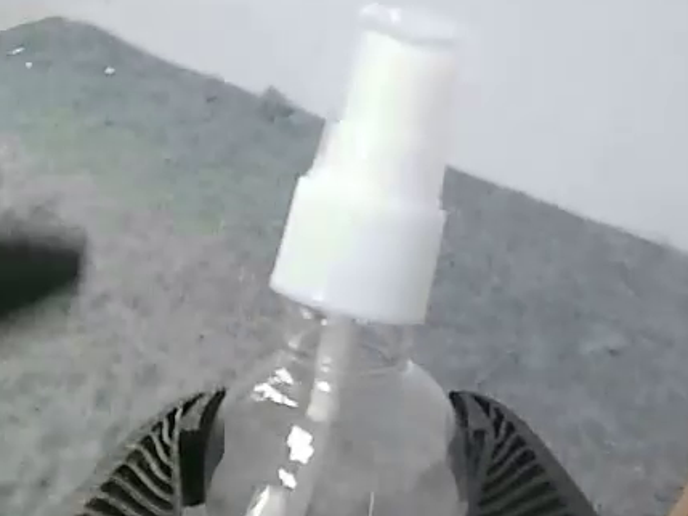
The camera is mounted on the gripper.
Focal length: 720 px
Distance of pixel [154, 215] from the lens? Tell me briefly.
The estimated depth of pixel [154, 215] from the camera is 20.3 in.
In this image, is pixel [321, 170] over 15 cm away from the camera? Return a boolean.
false
